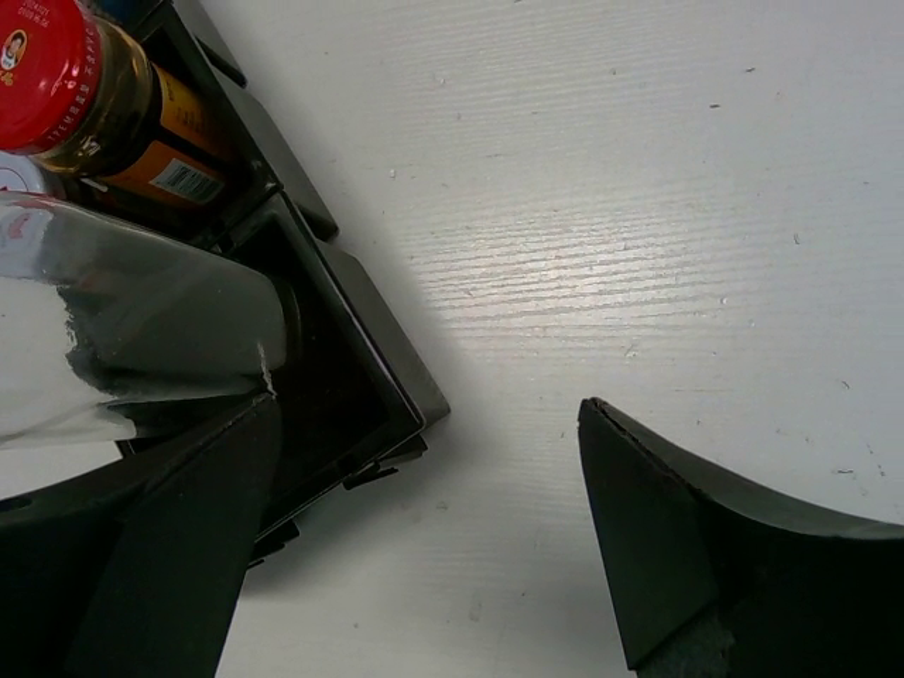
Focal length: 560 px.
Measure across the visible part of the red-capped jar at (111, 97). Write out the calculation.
True size ~ 5.8 cm
Opposite edges: (89, 176), (129, 38)
Size in the image = sqrt((129 - 89)**2 + (176 - 38)**2) = 144 px
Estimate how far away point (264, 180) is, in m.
0.239
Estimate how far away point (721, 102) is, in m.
0.258
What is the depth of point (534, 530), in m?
0.268
